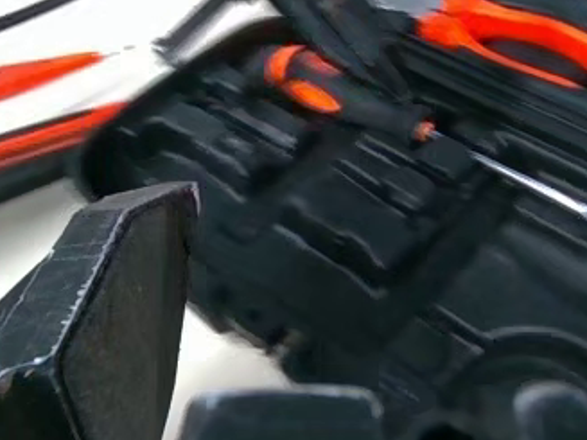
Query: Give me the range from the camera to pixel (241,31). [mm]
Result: approx. 332 millimeters
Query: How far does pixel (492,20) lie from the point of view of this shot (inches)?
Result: approx. 12.6 inches
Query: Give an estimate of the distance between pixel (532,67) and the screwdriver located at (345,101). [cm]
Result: approx. 8.0 centimeters
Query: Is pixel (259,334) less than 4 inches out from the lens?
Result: no
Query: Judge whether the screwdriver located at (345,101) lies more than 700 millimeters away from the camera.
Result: no
